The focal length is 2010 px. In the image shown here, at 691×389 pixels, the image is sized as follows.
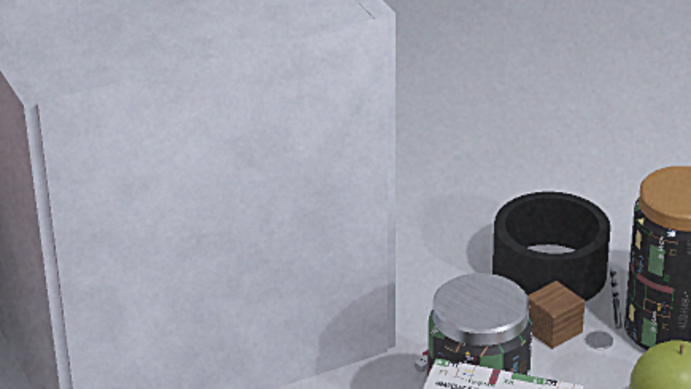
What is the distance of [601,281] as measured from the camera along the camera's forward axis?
1.606 metres

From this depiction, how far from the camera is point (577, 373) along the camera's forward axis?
60.16 inches

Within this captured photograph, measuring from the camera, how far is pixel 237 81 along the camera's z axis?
1.355 meters

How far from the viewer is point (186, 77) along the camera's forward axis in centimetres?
133.5

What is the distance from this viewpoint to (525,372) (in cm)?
144.2

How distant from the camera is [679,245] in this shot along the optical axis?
1473mm

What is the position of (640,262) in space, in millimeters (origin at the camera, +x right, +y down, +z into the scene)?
(222, 51, 1505)

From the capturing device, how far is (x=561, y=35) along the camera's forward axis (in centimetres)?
194.1

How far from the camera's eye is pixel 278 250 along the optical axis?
1.449 m

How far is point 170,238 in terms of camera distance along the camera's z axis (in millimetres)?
1400
